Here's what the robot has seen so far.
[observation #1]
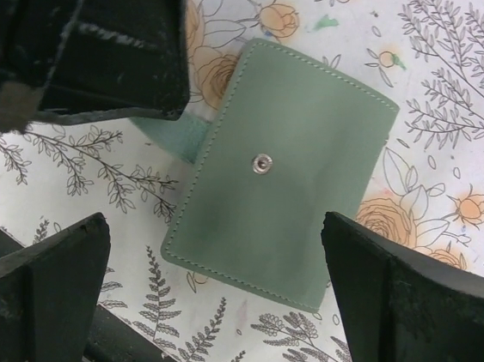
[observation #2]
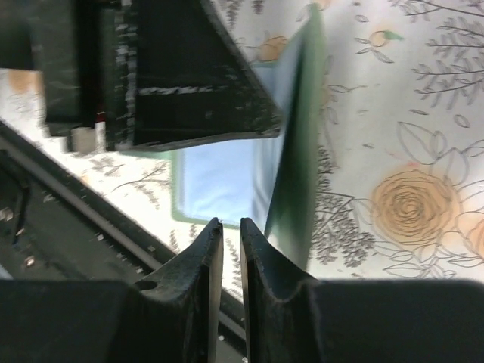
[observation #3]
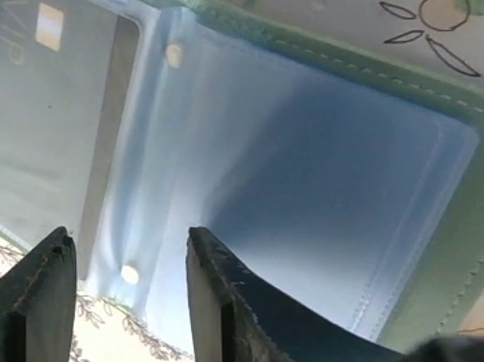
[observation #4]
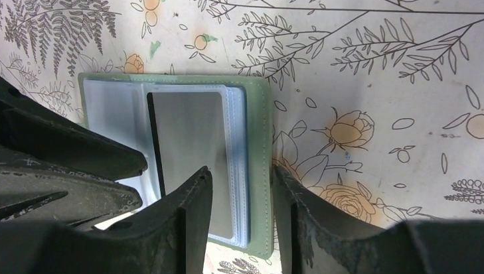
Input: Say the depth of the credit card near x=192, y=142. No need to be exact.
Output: Approximately 17 cm.
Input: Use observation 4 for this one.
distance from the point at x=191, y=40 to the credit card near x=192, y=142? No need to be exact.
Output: Close to 6 cm.
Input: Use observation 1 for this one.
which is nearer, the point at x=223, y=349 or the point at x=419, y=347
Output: That would be the point at x=419, y=347.
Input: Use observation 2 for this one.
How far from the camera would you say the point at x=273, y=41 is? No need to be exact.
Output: 19 cm, roughly.
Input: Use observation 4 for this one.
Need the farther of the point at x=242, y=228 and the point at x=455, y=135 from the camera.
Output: The point at x=242, y=228 is farther.
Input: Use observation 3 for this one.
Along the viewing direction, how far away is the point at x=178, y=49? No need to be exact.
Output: I'd say 14 cm.
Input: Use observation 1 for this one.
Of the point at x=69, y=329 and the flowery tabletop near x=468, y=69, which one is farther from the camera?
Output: The farther one is the flowery tabletop near x=468, y=69.
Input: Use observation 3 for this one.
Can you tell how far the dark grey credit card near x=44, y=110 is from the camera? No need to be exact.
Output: It's about 16 cm away.
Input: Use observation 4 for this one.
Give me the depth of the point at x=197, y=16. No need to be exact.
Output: It's 15 cm away.
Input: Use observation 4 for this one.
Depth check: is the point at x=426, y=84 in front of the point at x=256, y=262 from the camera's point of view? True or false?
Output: True
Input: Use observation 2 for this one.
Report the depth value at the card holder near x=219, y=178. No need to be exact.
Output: 22 cm from the camera.
